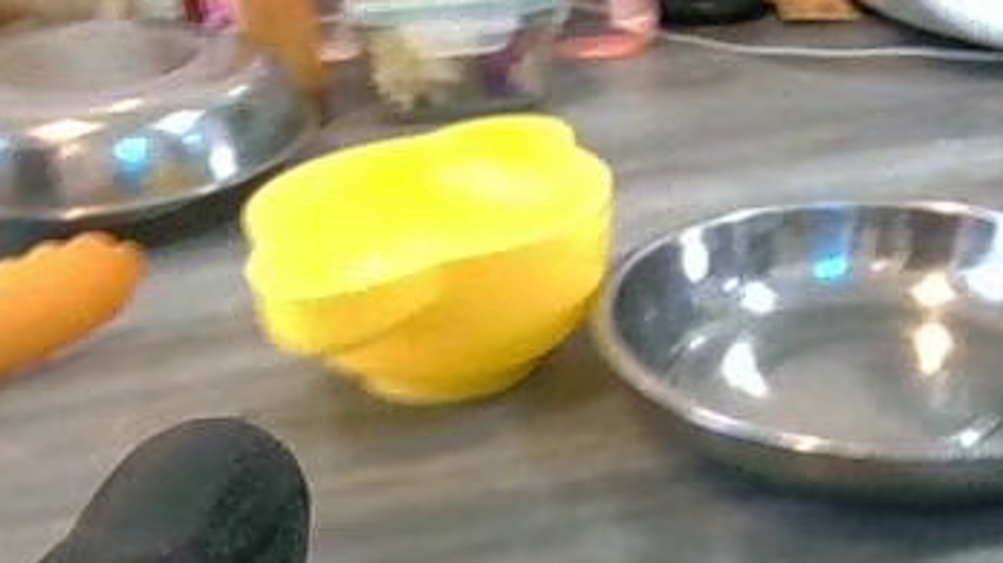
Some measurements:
- Once the photo is flipped top to bottom, which side of the frame holds the plate located at (x=906, y=347), left or right? Return JSON.
- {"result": "right"}
- Say the plate located at (x=906, y=347) is blown leftward. Does it drift toward the edge or the middle of the image? Return JSON.
- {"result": "the middle"}
